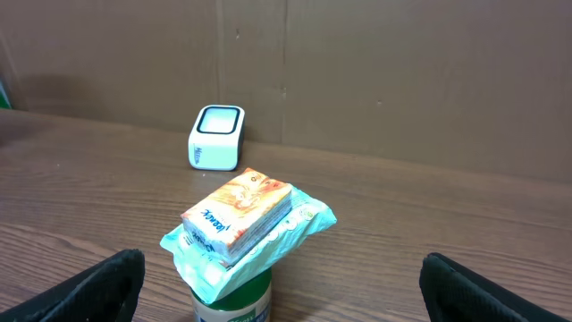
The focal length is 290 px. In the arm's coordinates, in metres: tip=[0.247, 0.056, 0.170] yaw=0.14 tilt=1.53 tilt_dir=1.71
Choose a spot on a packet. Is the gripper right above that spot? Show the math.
Packet: pixel (213, 278)
Going straight down, the gripper lands: below the picture
Offset right in the picture ≈ -0.045 m
Offset up in the picture ≈ 0.068 m
Picture right, in the arm's axes = (cos(yaw), sin(yaw)) = (cos(0.14), sin(0.14)) = (0.990, 0.140)
Picture up, in the arm's axes = (-sin(yaw), cos(yaw)) = (-0.140, 0.990)
Move = offset right × picture right + offset up × picture up = -0.045 × (0.990, 0.140) + 0.068 × (-0.140, 0.990) = (-0.054, 0.061) m
Target = tip + move = (0.247, 0.056) + (-0.054, 0.061) = (0.193, 0.117) m
Distance to move = √((-0.054)² + 0.061²) = 0.081 m
Lined up (within 0.02 m)? 0.081 ≥ 0.02, so no
